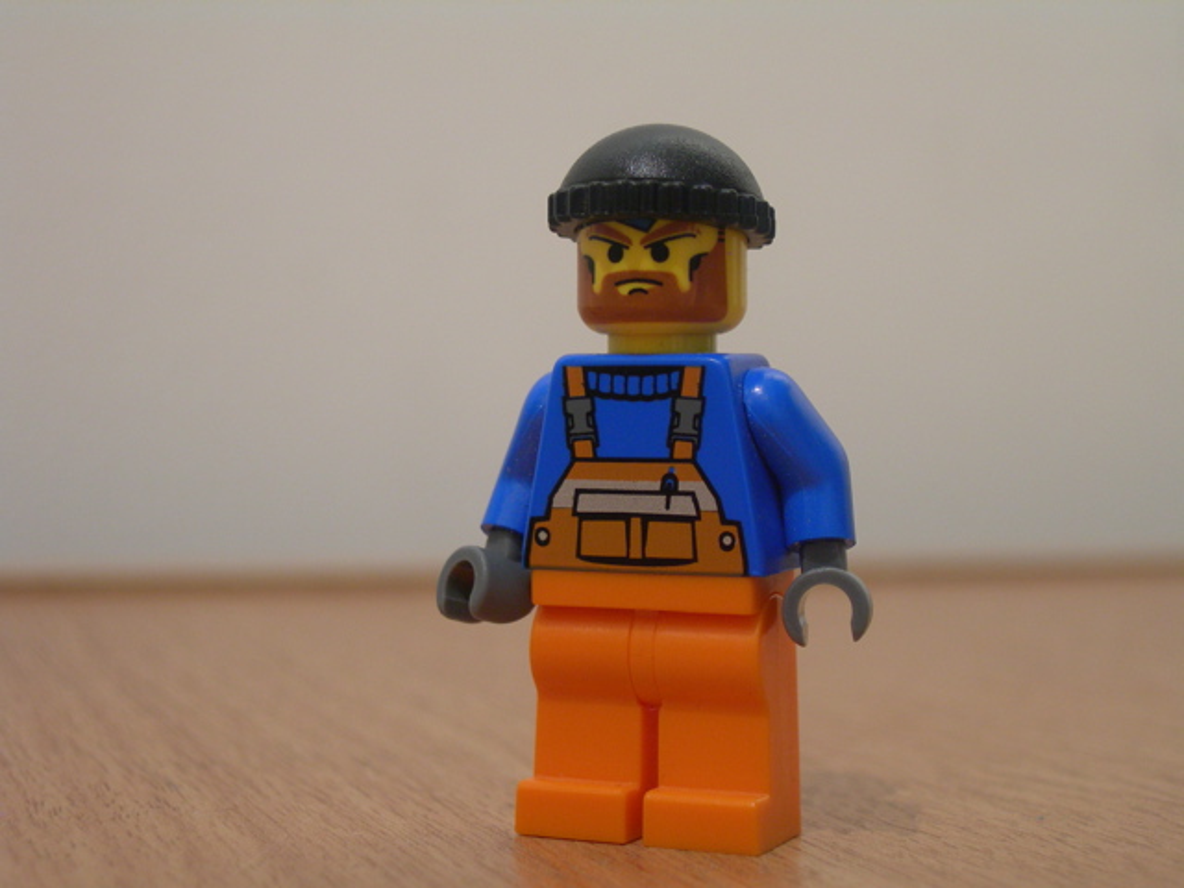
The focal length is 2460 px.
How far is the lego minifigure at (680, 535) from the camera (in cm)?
14.7
